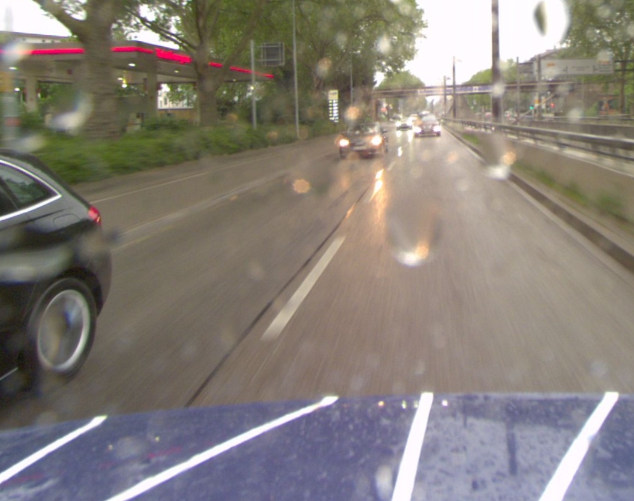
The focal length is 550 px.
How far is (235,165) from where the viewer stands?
19223 millimetres

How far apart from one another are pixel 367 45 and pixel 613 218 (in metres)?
64.1

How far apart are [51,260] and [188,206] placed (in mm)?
7382

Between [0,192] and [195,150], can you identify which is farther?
[195,150]

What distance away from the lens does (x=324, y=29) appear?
43.9 meters

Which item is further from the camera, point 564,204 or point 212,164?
point 212,164

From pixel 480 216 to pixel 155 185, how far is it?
28.8ft

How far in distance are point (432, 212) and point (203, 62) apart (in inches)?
995

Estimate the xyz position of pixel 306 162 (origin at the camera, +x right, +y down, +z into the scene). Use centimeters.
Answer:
(-23, -308, 1973)

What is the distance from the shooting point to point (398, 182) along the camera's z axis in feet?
44.1

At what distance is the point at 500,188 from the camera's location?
1157 cm

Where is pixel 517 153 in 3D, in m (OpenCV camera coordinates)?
(5.28, -2.39, 13.48)

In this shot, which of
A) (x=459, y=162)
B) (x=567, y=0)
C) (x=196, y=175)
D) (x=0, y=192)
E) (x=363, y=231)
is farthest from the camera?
(x=567, y=0)

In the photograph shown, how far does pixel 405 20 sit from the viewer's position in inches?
1763

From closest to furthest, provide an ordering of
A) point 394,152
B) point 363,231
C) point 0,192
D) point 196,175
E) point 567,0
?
point 0,192
point 363,231
point 196,175
point 394,152
point 567,0

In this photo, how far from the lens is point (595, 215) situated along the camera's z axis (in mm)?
6752

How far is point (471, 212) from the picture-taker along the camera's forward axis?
9015 millimetres

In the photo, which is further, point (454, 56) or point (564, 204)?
point (454, 56)

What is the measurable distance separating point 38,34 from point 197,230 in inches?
3509

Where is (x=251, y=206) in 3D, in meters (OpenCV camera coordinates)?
(-1.20, -0.91, 11.60)

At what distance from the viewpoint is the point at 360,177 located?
603 inches

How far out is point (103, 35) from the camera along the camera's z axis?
1650cm

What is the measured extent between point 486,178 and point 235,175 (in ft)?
23.7
